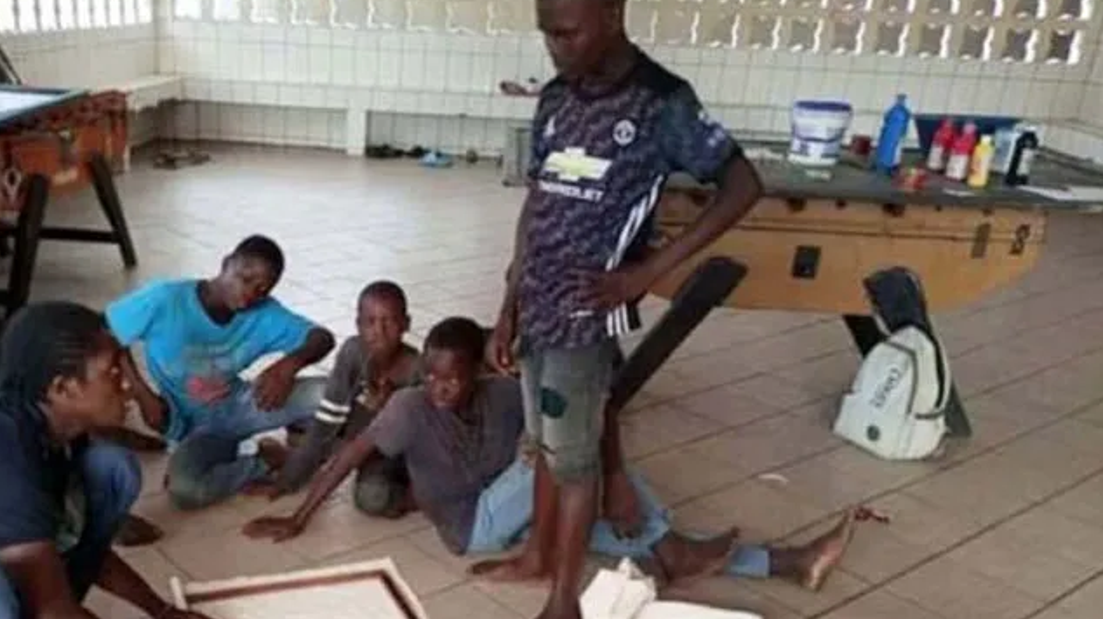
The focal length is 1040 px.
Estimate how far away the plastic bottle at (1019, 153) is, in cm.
306.6
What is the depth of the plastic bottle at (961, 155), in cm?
306.2
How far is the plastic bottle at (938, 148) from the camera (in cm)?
318.2
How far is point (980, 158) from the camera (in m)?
3.02
